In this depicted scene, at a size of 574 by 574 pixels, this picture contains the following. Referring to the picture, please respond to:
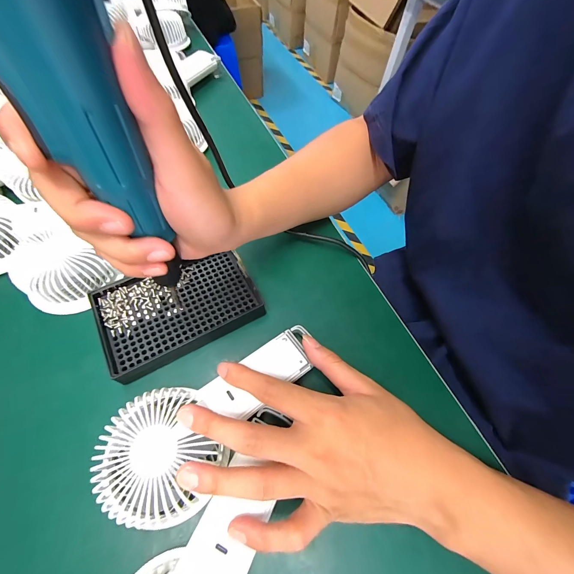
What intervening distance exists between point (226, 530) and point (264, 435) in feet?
0.20

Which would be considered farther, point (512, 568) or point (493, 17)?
point (493, 17)

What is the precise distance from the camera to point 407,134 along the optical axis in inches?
10.34

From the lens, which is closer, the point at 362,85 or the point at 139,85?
the point at 139,85

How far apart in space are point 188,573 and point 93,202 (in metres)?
0.21

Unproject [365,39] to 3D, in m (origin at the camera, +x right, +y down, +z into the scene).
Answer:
(0.394, -1.246, 1.381)

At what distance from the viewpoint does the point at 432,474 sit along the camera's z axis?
0.544ft

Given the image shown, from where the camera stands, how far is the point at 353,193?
12.56 inches

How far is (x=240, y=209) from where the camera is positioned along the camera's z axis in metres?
0.21

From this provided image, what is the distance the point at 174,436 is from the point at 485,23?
1.167ft

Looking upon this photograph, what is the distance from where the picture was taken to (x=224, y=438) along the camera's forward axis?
16.8 centimetres

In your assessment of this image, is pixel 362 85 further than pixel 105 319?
Yes

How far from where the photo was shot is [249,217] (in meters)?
0.21

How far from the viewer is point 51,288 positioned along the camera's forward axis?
0.24m

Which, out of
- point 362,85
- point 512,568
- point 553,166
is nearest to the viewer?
point 512,568

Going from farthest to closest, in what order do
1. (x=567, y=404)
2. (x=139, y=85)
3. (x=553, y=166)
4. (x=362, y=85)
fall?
(x=362, y=85) → (x=567, y=404) → (x=553, y=166) → (x=139, y=85)

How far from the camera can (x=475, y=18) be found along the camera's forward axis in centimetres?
19.5

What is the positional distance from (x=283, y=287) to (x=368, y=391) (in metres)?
0.13

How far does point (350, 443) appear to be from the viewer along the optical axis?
167 mm

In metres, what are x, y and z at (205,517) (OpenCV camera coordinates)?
(-0.054, 0.152, 0.177)

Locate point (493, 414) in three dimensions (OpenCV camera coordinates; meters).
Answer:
(0.211, 0.131, 0.277)

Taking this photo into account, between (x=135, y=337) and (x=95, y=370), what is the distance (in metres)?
0.05

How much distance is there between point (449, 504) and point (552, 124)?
248 mm
